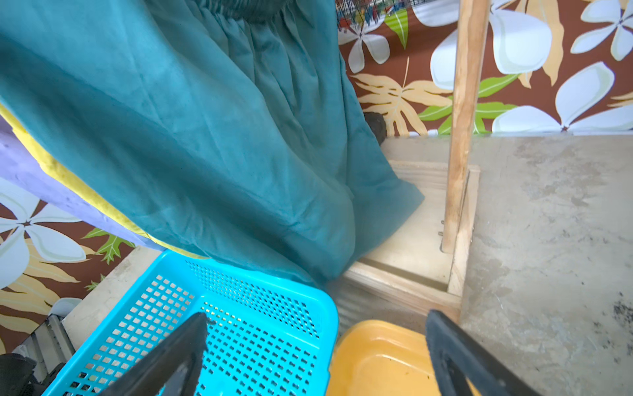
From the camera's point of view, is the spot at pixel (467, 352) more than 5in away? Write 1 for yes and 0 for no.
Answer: 0
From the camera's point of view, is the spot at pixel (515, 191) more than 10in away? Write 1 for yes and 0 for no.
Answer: 1
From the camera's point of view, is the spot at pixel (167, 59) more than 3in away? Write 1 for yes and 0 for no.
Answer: 1
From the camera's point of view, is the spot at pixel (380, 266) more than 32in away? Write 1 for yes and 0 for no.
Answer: 0
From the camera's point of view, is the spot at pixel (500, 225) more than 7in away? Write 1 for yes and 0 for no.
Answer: 1
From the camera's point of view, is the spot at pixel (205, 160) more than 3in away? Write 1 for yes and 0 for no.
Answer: 1
